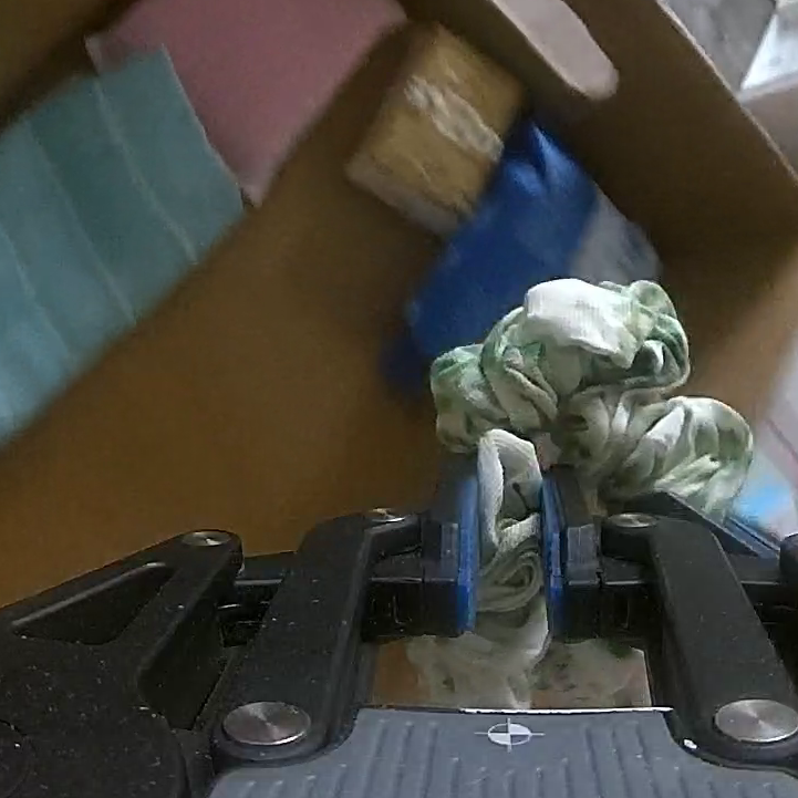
Moving the blue folded cloth at (511, 235) over to the folded teal towel at (35, 246) requires a horizontal shift in the frame to the left.
Left/right direction to push the small yellow packet to the folded teal towel at (35, 246): left.
Carrying the open cardboard box at (655, 47) to the blue folded cloth at (511, 235) means a horizontal move to the left in the frame.
With the green-and-white patterned cloth at (589, 379) as the reference, the folded teal towel at (35, 246) lies to the left in the picture.
toward the small yellow packet, the camera-relative depth direction for the green-and-white patterned cloth at (589, 379): farther
Toward the folded teal towel at (35, 246), the open cardboard box at (655, 47) must move in the image in this vertical direction: down.
the blue folded cloth at (511, 235) is the destination; in depth from the camera, the green-and-white patterned cloth at (589, 379) goes farther
